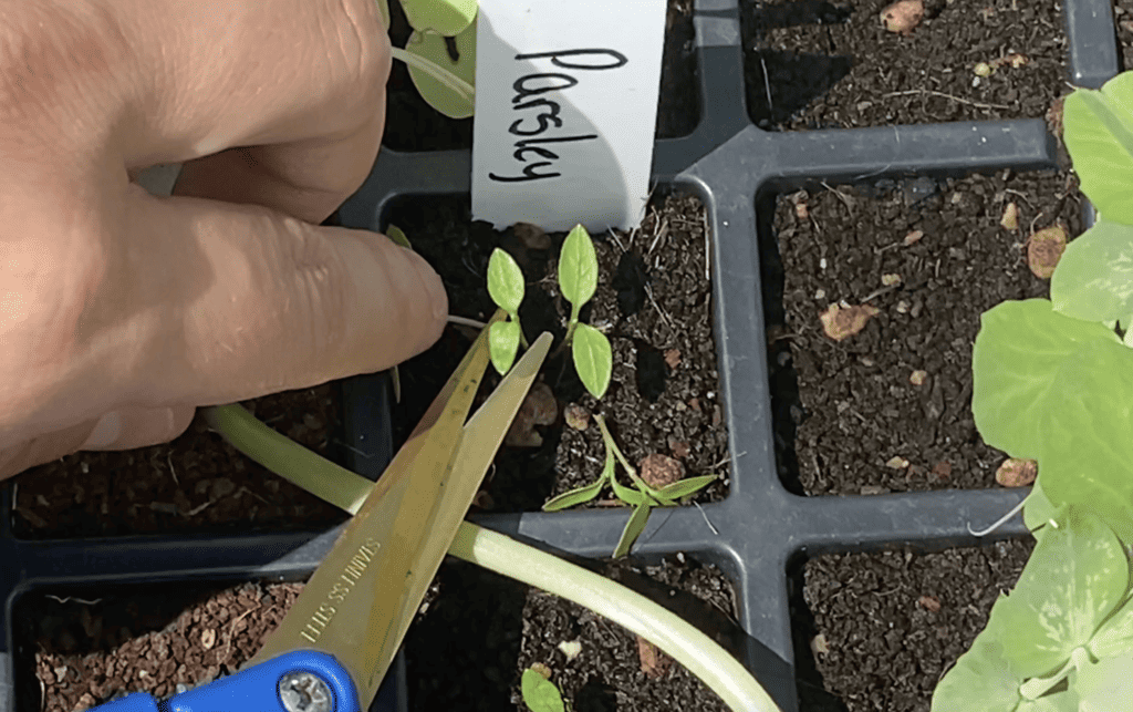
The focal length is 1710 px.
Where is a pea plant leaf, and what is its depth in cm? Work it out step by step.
Position in the image: (1022, 370)
Endpoints: (995, 446), (1049, 301)
Span in pixels = √((1049 − 995)² + (446 − 301)²) = 155 px
Physical span ≈ 1.8 cm
Distance from the camera = focal length × physical span ÷ span in pixels = 1710 × 1.8 ÷ 155 = 19.9 cm
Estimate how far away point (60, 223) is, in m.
0.151
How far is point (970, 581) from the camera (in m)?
0.222
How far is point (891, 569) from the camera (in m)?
0.222
